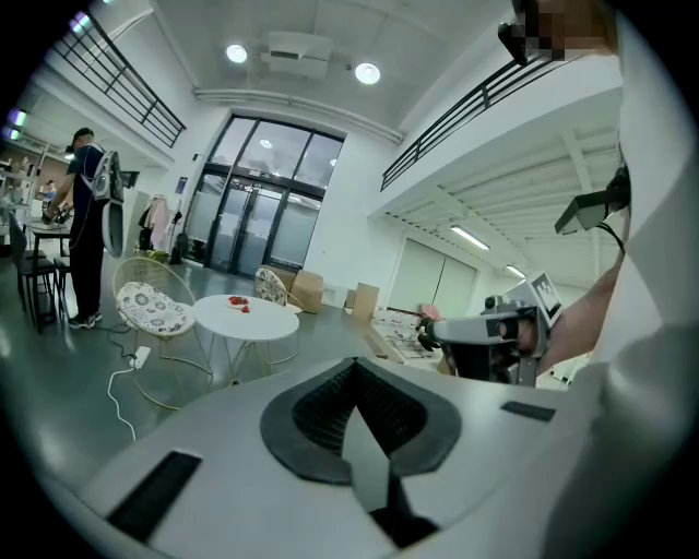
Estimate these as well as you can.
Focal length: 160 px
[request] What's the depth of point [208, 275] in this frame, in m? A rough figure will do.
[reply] 2.88
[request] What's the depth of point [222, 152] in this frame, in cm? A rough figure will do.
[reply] 303
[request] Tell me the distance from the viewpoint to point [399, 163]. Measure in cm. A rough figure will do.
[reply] 309
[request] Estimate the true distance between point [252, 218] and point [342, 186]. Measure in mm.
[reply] 2346
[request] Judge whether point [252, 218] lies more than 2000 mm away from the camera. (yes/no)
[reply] Yes.
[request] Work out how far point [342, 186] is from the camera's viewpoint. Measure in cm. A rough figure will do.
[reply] 369
